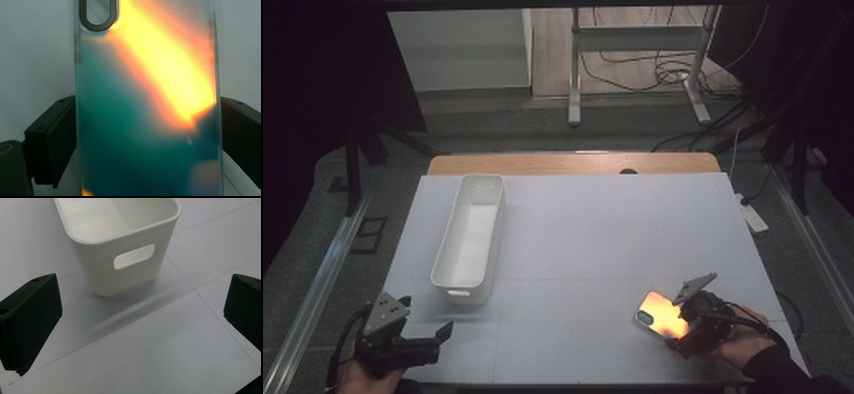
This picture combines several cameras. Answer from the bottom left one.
- I want to know how far the spot at pixel 162,206 is from the camera.
- About 17.3 centimetres
- Who's closer to the camera, the spot at pixel 45,239 or the white bin at 121,275?
- The white bin at 121,275
- How far are the spot at pixel 162,206 and the white bin at 121,275 from each other?
- About 7.8 centimetres
- Tell me by how much the spot at pixel 181,273 is farther from the camera than the spot at pixel 184,327.
- About 3.6 centimetres
- Compute the norm of the vector from the spot at pixel 175,243 to the spot at pixel 219,375.
- About 17.9 centimetres
- What is the distance between the camera and the spot at pixel 175,243?
- About 25.9 centimetres
- Length of the straight line joining the spot at pixel 45,239 and the spot at pixel 181,273?
- About 20.1 centimetres
